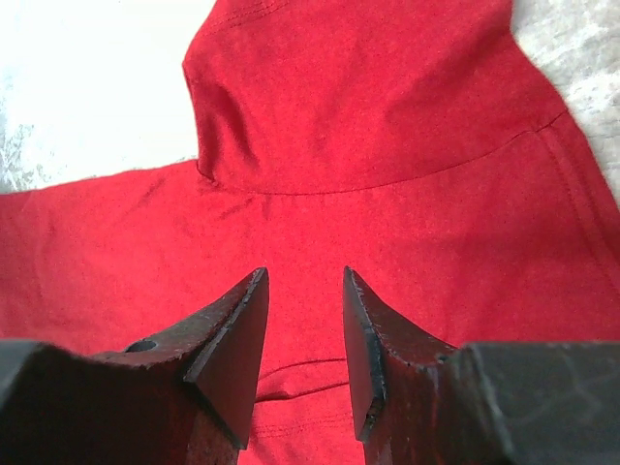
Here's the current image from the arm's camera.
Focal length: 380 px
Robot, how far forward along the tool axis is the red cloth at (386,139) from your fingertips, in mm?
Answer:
about 97mm
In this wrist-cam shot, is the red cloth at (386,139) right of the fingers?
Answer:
yes
